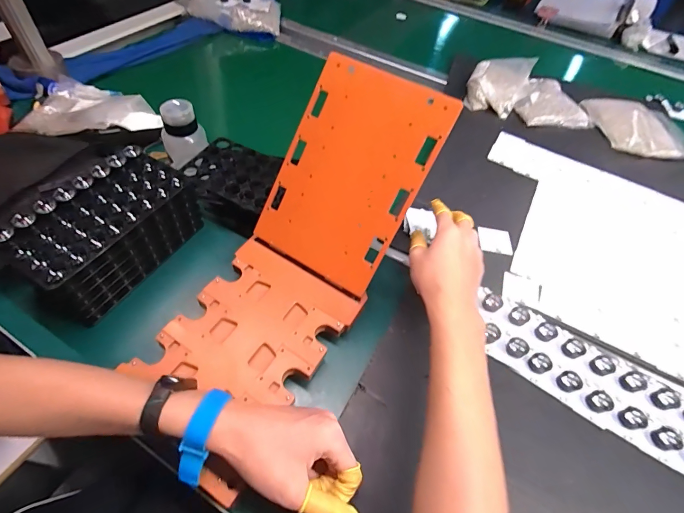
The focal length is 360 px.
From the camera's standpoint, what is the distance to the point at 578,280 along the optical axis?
52.3 centimetres

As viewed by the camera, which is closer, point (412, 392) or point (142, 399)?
point (142, 399)

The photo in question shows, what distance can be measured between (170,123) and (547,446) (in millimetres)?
595

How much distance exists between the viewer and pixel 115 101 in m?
0.574

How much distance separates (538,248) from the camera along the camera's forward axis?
0.546 metres

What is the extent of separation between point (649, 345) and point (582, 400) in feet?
0.455

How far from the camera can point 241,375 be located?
0.365 m

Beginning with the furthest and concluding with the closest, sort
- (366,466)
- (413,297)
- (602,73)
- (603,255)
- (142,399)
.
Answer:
(602,73)
(603,255)
(413,297)
(366,466)
(142,399)

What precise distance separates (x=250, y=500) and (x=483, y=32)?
1.278m

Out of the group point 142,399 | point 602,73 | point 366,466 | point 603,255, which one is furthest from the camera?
point 602,73

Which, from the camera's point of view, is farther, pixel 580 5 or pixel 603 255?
pixel 580 5

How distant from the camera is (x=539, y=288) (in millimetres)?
507

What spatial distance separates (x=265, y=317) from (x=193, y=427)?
0.460 feet

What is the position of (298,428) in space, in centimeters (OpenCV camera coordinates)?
(-3.6, 14.1, 29.5)

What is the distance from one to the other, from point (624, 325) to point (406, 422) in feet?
1.067

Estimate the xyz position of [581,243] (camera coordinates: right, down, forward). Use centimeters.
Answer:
(36.5, -1.9, 56.7)

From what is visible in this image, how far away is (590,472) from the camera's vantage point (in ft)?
1.246

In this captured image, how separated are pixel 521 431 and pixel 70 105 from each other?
32.45 inches

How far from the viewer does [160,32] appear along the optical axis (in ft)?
2.724

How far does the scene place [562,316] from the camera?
0.484m

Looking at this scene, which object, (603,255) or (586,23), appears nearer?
(603,255)

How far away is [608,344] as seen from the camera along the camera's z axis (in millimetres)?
464

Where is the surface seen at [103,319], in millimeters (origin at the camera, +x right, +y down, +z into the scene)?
(-282, 75, 408)
